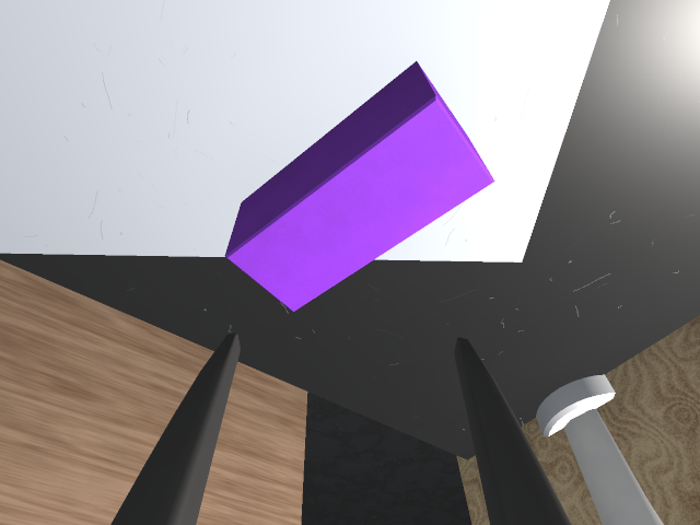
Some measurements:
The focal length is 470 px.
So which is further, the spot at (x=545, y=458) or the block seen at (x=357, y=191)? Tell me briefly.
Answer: The spot at (x=545, y=458) is the farther one.
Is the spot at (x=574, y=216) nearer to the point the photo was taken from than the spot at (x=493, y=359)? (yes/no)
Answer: Yes.
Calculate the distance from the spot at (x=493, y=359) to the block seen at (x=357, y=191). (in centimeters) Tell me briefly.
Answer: The distance is about 21.3 cm.
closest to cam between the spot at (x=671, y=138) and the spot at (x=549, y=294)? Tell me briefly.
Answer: Closer: the spot at (x=671, y=138)
